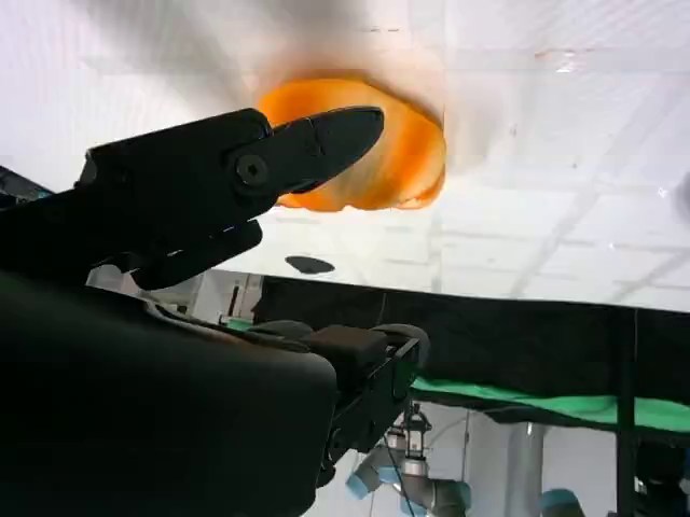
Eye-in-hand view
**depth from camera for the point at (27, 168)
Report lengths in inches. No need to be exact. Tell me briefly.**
Approximately 13 in.

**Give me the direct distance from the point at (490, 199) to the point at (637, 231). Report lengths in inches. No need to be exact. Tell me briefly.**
4 in

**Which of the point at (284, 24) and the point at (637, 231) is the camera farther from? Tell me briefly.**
The point at (637, 231), by depth.

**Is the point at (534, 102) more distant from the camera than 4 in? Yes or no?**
yes

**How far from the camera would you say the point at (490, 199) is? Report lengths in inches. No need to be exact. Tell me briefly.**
10 in or so.

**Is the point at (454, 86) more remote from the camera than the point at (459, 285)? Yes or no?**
no

